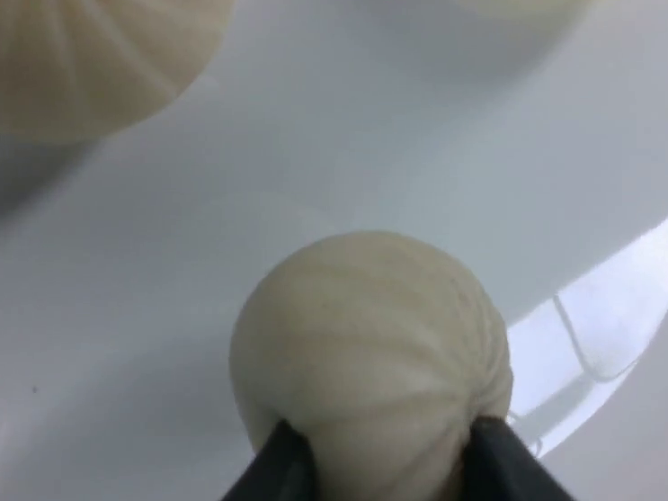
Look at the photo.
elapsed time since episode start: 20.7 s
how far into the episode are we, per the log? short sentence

We're 20.7 s into the episode.

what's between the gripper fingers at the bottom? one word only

Bun

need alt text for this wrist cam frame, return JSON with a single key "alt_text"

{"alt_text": "Close-up of a pale, rounded, bun-like item between two dark gripper fingers, with two more pale items partly in view at the top."}

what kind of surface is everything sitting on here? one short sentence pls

It's a smooth, plain white or light grey surface with a bright reflection on it.

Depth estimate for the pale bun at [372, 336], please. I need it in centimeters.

10.6 cm

